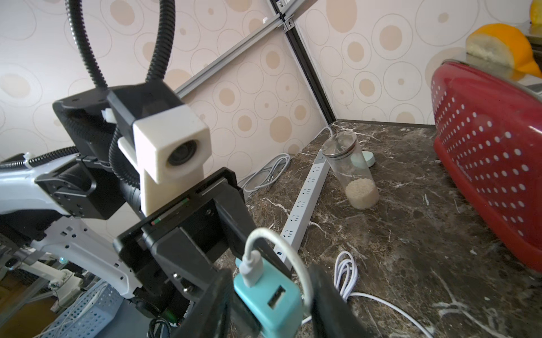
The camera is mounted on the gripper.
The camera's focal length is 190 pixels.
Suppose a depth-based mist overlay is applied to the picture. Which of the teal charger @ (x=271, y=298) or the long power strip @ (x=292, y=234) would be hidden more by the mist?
the long power strip
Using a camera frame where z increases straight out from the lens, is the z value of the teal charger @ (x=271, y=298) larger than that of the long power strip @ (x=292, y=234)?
no
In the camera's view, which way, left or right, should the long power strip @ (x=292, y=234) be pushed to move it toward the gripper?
left
